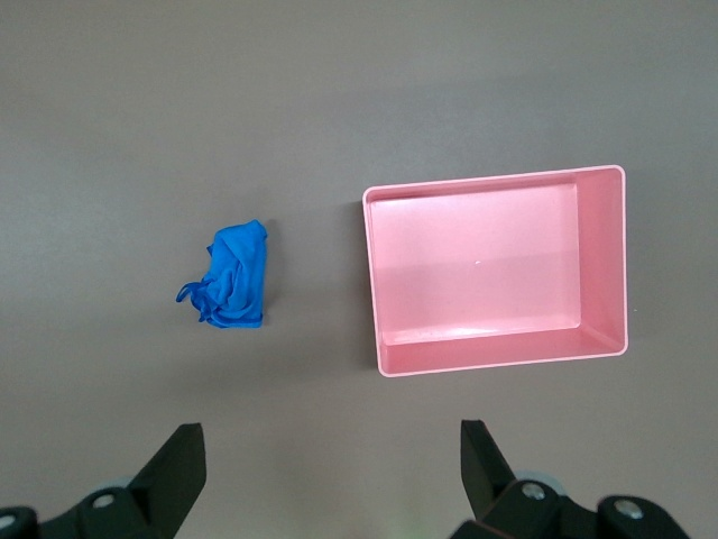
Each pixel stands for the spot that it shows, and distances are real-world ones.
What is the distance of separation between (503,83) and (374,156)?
0.204 meters

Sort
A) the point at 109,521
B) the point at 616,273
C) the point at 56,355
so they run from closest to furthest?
the point at 109,521 < the point at 616,273 < the point at 56,355

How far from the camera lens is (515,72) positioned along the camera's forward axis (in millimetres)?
594

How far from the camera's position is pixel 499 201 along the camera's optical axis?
2.024 feet

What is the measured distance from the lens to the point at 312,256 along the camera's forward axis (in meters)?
0.632

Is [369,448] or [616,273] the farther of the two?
[369,448]

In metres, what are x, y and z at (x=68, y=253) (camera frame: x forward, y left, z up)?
(0.632, 0.430, 0.026)

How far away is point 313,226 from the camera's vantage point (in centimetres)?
62.6

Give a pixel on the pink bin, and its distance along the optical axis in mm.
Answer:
(600,264), 585 mm

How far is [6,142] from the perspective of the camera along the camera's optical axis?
61.0 cm

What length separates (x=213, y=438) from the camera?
67.3 cm

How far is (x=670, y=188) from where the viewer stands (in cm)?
61.6

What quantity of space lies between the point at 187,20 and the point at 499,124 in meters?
0.451

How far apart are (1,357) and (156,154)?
0.395 metres

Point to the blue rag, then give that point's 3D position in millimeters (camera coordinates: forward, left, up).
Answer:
(232, 276), at (595, 177, -8)

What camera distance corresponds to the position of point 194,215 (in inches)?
24.59

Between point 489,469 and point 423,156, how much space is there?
540 mm

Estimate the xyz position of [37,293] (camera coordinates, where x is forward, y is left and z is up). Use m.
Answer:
(0.640, 0.483, -0.033)
